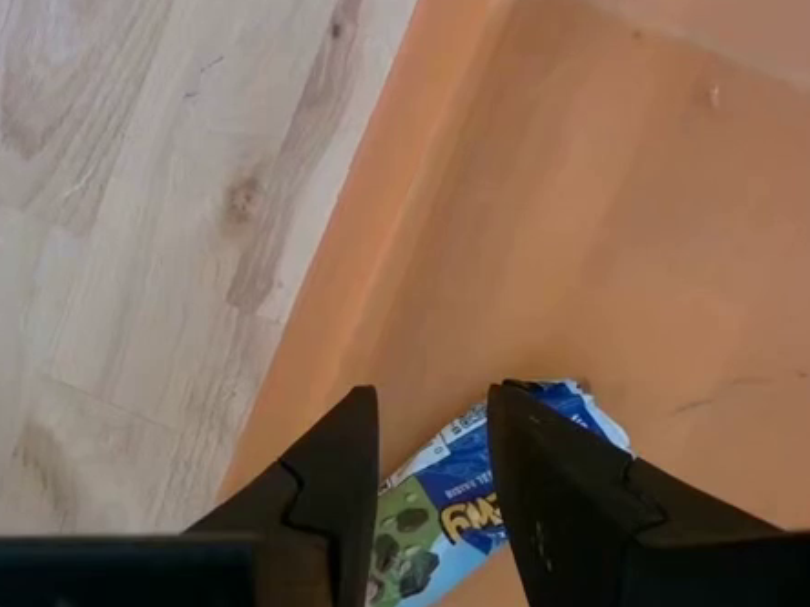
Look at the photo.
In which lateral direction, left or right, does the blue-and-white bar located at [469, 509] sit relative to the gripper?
Relative to my fingers, the blue-and-white bar located at [469, 509] is on my right.

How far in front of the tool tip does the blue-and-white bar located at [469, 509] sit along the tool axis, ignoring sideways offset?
The remaining forward travel before the fingers are even with the blue-and-white bar located at [469, 509] is 1.2 inches.

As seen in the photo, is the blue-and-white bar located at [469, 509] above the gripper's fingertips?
No.

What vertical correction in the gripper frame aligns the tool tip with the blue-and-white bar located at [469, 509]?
The up/down move of the end effector in its own frame that lines it up with the blue-and-white bar located at [469, 509] is 2.0 inches down.

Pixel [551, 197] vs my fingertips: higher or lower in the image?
Pixel [551, 197] is higher in the image.

